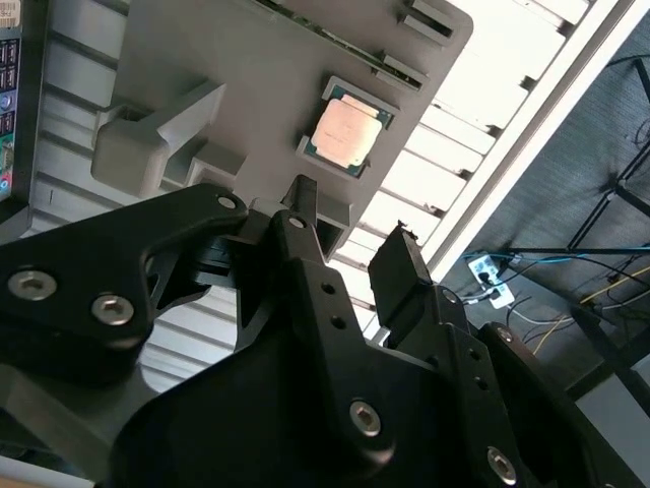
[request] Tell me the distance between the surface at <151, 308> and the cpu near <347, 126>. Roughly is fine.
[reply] Approximately 25 centimetres.
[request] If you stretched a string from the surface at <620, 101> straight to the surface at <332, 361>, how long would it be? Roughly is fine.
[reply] Approximately 135 centimetres.
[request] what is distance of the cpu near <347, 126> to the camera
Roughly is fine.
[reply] Approximately 29 centimetres.
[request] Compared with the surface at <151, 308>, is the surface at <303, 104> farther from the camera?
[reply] Yes.
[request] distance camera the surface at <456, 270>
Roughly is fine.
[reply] Approximately 137 centimetres.
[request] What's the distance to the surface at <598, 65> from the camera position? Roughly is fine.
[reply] Approximately 29 centimetres.
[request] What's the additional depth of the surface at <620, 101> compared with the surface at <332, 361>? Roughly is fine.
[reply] Approximately 101 centimetres.
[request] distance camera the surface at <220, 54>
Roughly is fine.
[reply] Approximately 29 centimetres.
